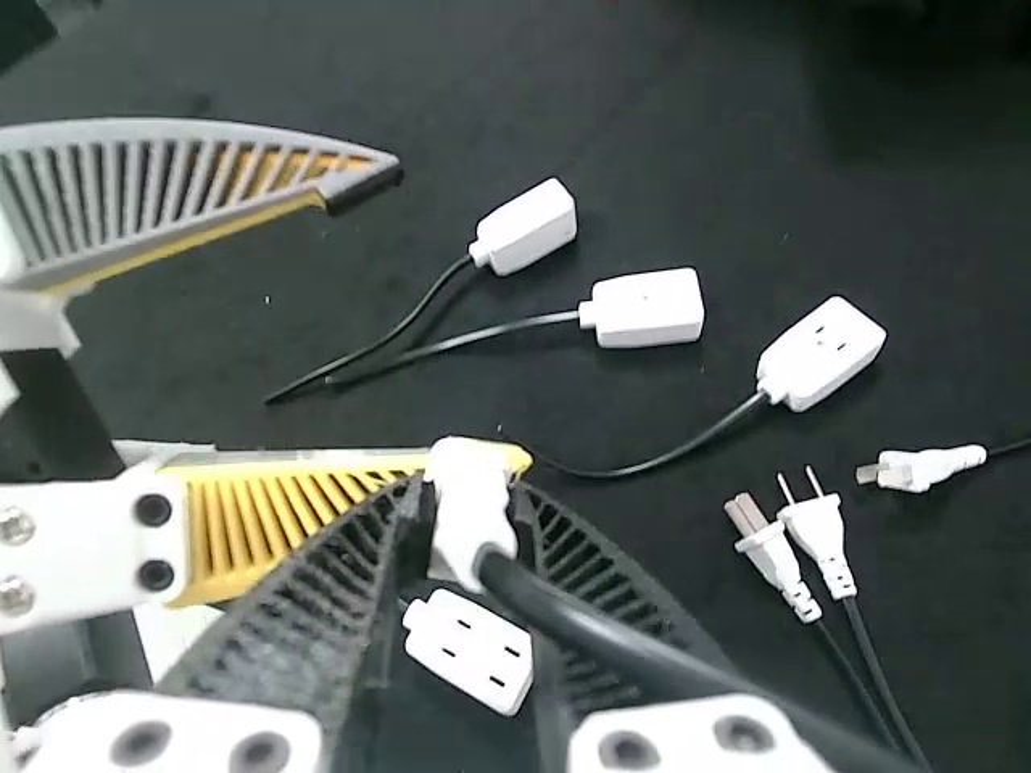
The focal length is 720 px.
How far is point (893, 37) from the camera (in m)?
0.397
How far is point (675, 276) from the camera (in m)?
0.329
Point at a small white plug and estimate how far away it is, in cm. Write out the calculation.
Location: (904, 471)
Endpoints: (920, 451), (923, 491)
Size in pixels = sqrt((923 - 920)**2 + (491 - 451)**2) = 40 px
Physical size ~ 1.5 cm
Distance from the camera = focal length * physical size / size in pixels = 720 * 1.5 / 40 = 27.0 cm
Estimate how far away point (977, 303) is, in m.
0.324
